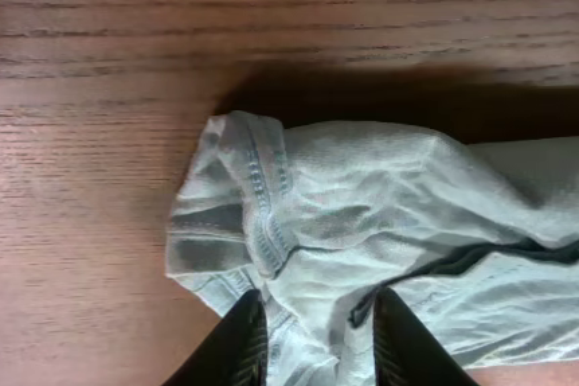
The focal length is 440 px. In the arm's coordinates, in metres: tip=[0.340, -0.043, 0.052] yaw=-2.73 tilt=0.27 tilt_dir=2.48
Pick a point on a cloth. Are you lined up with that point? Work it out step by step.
Cloth: pixel (556, 248)
Going straight down, the gripper lands at: (302, 181)
Gap right in the image ≈ 0.088 m
Gap up in the image ≈ -0.034 m
Image right, in the arm's axes = (cos(yaw), sin(yaw)) = (cos(-2.73), sin(-2.73)) = (-0.916, -0.400)
Image up, in the arm's axes = (-sin(yaw), cos(yaw)) = (0.400, -0.916)
Move = gap right * image right + gap up * image up = 0.088 * (-0.916, -0.400) + (-0.034) * (0.400, -0.916) = (-0.094, -0.004) m
Target = tip + move = (0.340, -0.043) + (-0.094, -0.004) = (0.246, -0.047) m
Distance to move = sqrt((-0.094)^2 + (-0.004)^2) = 0.094 m
Lined up (within 0.02 m)? 0.094 >= 0.02, so no
